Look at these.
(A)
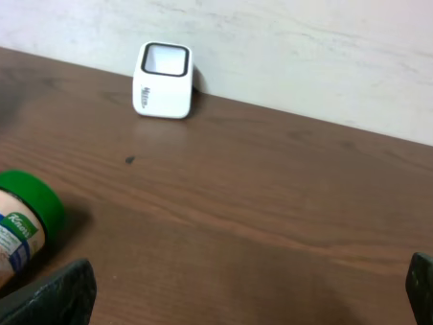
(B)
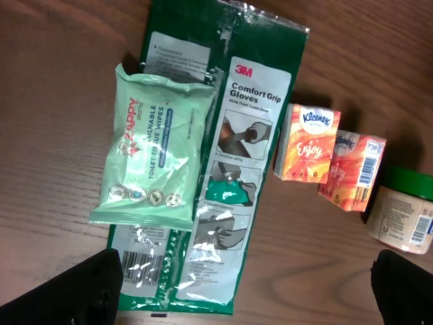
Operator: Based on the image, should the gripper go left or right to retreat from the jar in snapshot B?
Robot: Left.
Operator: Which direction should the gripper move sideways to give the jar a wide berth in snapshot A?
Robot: Right.
